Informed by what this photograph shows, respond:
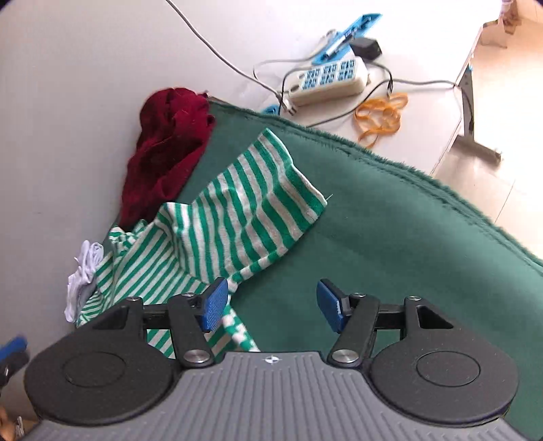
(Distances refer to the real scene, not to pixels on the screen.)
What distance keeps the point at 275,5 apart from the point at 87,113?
55.6cm

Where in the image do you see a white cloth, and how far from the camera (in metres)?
(83,271), 0.503 metres

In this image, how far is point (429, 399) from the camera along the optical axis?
0.036 m

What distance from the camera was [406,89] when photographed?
352mm

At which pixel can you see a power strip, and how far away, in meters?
(329, 81), 0.424 meters

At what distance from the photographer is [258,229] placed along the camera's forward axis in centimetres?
24.0

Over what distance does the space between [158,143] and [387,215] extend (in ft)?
1.242

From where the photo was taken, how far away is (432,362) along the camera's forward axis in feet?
0.155

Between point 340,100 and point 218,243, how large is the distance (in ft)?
1.178

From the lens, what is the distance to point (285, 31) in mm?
553

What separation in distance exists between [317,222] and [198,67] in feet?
1.745

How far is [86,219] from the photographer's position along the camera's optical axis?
56.6 centimetres

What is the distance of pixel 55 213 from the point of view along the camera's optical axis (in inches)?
19.69

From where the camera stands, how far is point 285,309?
0.203 meters

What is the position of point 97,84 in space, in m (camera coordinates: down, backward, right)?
(-0.316, -0.416, -0.398)

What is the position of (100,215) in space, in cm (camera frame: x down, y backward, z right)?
(-1.9, -58.6, -47.1)

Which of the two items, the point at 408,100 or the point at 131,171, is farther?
the point at 131,171

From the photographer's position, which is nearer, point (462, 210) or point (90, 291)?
point (462, 210)

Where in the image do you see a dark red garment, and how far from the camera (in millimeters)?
[166,145], 386 millimeters

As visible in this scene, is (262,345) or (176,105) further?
(176,105)
